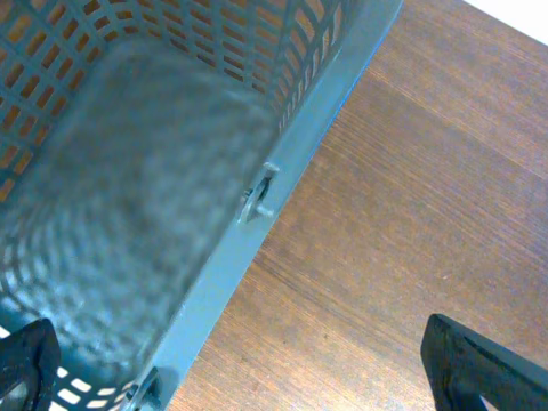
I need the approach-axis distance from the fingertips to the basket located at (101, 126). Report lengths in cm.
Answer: around 35.1 centimeters
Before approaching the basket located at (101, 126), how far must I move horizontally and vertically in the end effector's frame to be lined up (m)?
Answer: 0.165 meters left, then 0.032 meters down
